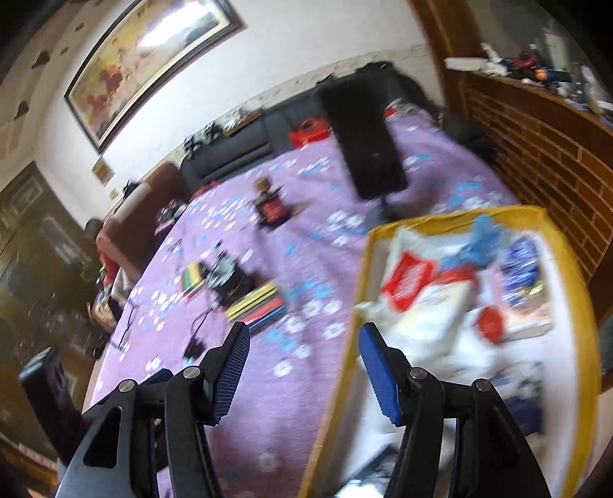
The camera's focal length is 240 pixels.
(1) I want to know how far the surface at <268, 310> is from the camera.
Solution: 0.292 m.
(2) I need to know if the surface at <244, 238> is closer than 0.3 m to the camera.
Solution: No.
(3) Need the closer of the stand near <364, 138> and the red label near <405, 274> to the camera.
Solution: The red label.
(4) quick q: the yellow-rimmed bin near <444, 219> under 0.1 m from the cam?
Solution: No.
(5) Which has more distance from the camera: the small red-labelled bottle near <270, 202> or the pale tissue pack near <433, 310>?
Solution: The small red-labelled bottle.
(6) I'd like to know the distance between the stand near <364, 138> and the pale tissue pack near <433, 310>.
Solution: 0.215 m.
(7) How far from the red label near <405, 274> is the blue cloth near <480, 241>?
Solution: 0.088 m.
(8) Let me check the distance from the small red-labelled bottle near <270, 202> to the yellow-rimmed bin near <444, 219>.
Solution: 0.290 m.
